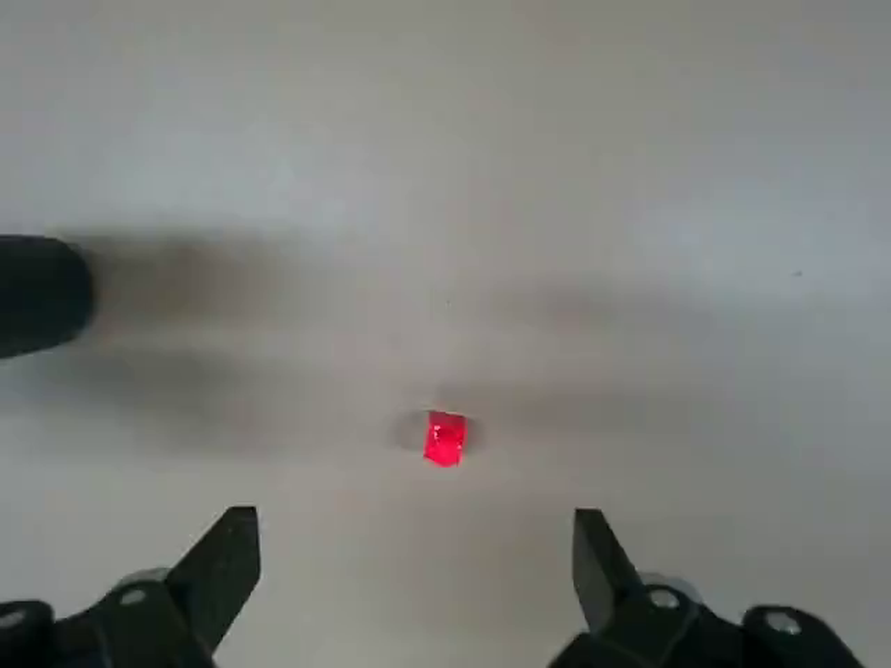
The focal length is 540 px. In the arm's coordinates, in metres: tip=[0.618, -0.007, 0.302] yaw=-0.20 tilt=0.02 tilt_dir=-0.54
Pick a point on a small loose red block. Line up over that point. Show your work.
Small loose red block: at (446, 437)
Going straight down, the gripper lands at: (437, 354)
Offset right in the picture ≈ 0.007 m
Offset up in the picture ≈ -0.060 m
Picture right, in the arm's axes = (cos(yaw), sin(yaw)) = (cos(-0.20), sin(-0.20)) = (0.980, -0.199)
Picture up, in the arm's axes = (-sin(yaw), cos(yaw)) = (0.199, 0.980)
Move = offset right × picture right + offset up × picture up = 0.007 × (0.980, -0.199) + (-0.060) × (0.199, 0.980) = (-0.005, -0.060) m
Goal = tip + move = (0.618, -0.007) + (-0.005, -0.060) = (0.613, -0.067) m
Distance to move = √((-0.005)² + (-0.060)²) = 0.060 m
Lined up already (within 0.02 m)? 0.060 ≥ 0.02, so no
